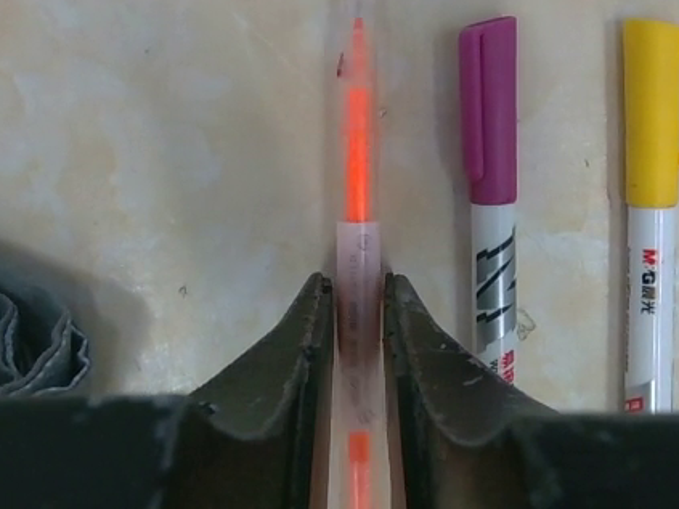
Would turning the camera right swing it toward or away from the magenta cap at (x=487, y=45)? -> toward
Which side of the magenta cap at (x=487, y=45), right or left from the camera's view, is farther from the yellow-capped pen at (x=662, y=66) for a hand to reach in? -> left
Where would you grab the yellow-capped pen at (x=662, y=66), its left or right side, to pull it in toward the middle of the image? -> left
